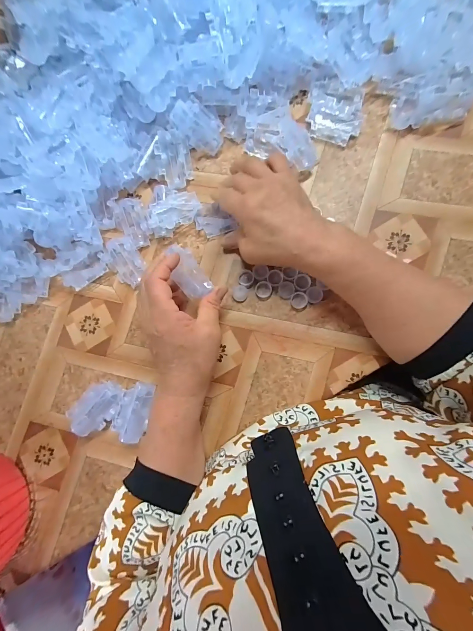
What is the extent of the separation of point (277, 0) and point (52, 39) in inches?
10.58

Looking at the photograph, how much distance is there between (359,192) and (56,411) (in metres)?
0.486

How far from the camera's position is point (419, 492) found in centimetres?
17.1

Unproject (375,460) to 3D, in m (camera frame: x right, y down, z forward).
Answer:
(0.099, 0.104, 0.196)

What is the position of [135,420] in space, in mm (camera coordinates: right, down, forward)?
(-120, 125, 327)

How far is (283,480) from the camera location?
0.690ft

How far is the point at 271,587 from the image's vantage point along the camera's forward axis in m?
0.161

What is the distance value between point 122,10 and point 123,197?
8.15 inches

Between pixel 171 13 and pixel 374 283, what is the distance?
381 mm

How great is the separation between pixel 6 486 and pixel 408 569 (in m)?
0.409

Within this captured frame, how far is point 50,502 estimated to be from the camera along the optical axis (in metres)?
0.355

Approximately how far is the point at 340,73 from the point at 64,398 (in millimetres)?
547

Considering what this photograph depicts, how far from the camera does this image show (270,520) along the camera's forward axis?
189 mm

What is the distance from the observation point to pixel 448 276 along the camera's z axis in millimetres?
324

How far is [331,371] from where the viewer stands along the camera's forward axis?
13.08 inches

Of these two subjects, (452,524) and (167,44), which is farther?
(167,44)

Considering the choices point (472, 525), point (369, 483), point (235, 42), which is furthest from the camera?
point (235, 42)

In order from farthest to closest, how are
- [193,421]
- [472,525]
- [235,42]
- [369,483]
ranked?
1. [235,42]
2. [193,421]
3. [369,483]
4. [472,525]

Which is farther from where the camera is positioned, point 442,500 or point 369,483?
point 369,483

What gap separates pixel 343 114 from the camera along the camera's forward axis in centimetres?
34.8

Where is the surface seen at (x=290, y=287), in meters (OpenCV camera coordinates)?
(0.067, -0.035, 0.344)

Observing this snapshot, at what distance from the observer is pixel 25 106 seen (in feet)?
1.075

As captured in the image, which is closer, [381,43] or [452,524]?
[452,524]
